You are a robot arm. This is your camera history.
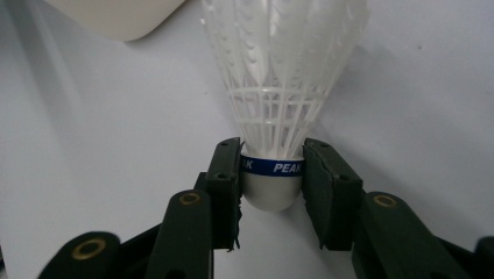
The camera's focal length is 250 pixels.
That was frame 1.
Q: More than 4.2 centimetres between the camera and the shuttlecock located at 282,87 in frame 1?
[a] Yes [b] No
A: a
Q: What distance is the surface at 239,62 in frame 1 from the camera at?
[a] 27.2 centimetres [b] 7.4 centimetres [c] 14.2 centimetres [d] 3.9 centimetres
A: b
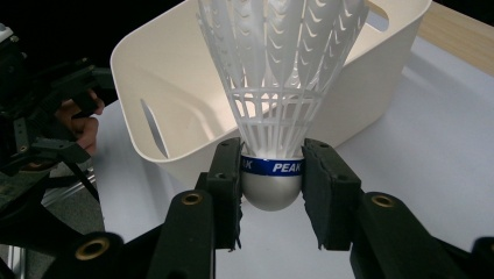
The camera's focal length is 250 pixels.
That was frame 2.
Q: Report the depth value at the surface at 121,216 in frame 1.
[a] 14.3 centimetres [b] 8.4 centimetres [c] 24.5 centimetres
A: a
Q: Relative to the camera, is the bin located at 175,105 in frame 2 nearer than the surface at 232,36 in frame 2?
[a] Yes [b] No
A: b
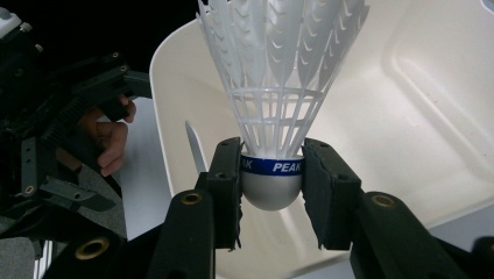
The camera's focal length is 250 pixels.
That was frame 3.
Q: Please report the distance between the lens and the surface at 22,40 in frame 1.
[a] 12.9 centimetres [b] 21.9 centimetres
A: b
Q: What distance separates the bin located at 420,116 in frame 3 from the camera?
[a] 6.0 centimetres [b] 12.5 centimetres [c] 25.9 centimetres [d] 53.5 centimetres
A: c
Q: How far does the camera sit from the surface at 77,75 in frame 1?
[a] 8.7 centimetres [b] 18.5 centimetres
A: b
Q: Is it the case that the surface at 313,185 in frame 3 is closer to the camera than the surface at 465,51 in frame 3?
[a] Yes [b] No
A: a
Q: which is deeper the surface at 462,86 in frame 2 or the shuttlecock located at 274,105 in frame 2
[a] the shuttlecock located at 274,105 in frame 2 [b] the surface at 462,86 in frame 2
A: b
